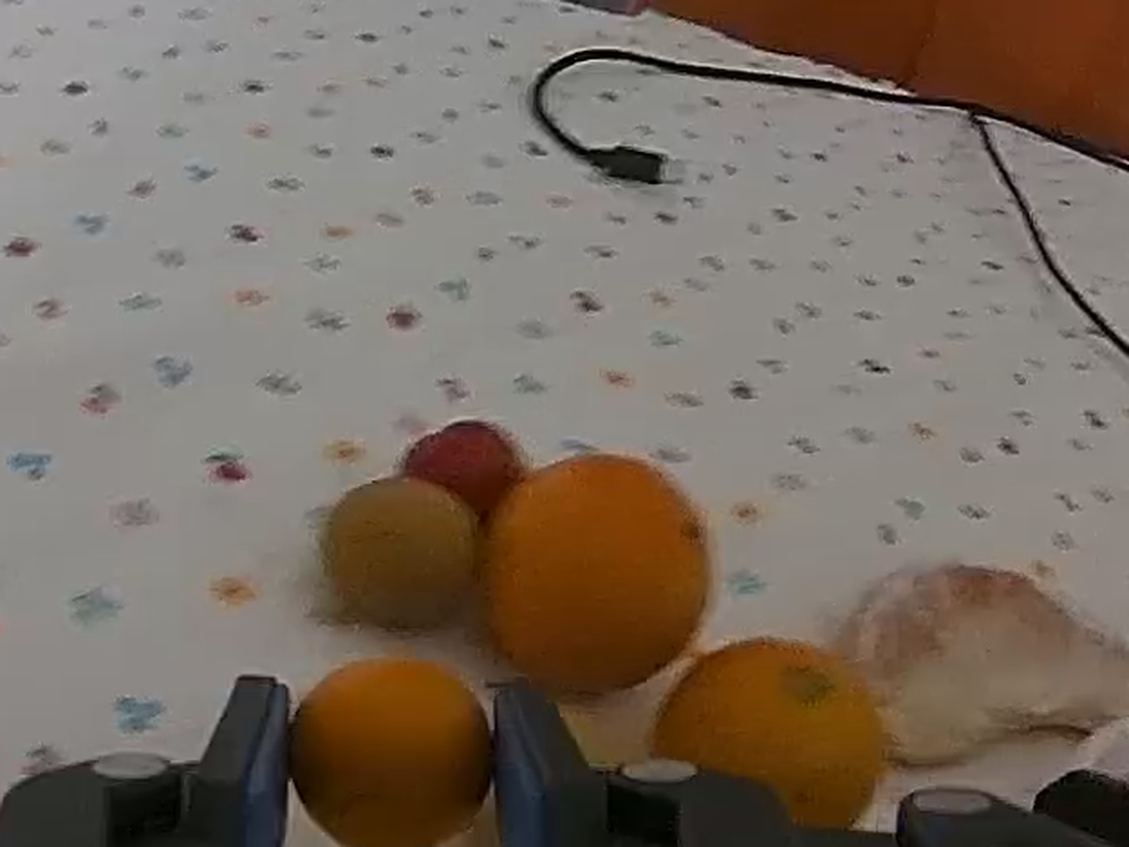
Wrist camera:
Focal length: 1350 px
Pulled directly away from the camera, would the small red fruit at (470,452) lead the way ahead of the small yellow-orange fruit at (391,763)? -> Yes
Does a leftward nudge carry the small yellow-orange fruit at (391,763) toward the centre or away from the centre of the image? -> Away from the centre
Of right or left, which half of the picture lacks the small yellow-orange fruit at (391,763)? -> Right
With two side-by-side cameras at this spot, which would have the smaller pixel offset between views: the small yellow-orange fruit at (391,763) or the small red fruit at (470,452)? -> The small red fruit
